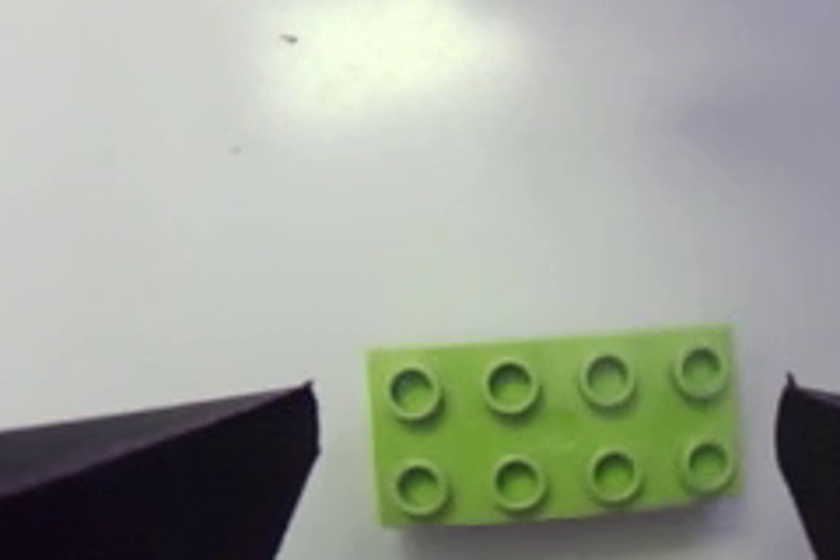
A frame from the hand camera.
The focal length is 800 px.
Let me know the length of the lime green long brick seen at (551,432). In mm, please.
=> 61 millimetres.
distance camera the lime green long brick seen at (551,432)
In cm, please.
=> 12.8 centimetres.
